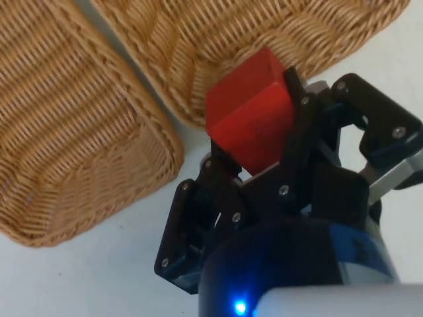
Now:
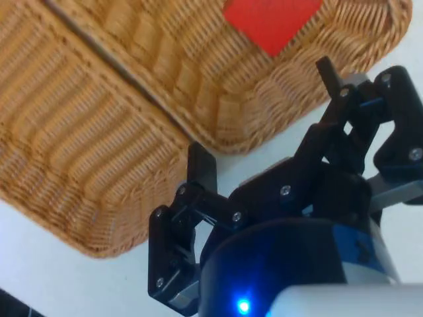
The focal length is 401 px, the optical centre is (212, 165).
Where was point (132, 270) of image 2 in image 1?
[68, 265]
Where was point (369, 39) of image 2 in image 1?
[369, 9]
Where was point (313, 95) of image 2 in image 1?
[304, 66]
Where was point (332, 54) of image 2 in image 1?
[326, 23]
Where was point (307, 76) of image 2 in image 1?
[296, 46]
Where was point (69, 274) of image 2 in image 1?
out of view
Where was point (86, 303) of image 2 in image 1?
[8, 303]
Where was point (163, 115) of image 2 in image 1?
[132, 72]
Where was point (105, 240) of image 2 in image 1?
[41, 226]
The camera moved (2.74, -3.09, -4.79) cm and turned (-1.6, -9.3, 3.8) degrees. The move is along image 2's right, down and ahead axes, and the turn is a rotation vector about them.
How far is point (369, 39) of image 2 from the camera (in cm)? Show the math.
Match in image 1: (369, 9)
Lens distortion: small
With the camera's turn undone = (369, 9) rotated by (1.6, 9.3, -3.8) degrees = (440, -31)
Disparity in x = 440 - 369 = 71 px
Pixels from centre = 440 - 212 = 228 px
Depth = (focal length * move right - pixels from centre * move ahead) / disparity = (401 * 2.74 - 228 * (-4.79)) / 71 = (1098.74 - (-1092.12)) / 71 = 2190.86 / 71 = 30.9 cm
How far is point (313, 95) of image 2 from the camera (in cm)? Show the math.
Match in image 1: (304, 66)
Lens distortion: small
With the camera's turn undone = (304, 66) rotated by (1.6, 9.3, -3.8) degrees = (369, 40)
Disparity in x = 369 - 313 = 56 px
Pixels from centre = 369 - 212 = 157 px
Depth = (focal length * move right - pixels from centre * move ahead) / disparity = (401 * 2.74 - 157 * (-4.79)) / 56 = (1098.74 - (-752.03)) / 56 = 1850.77 / 56 = 33.0 cm
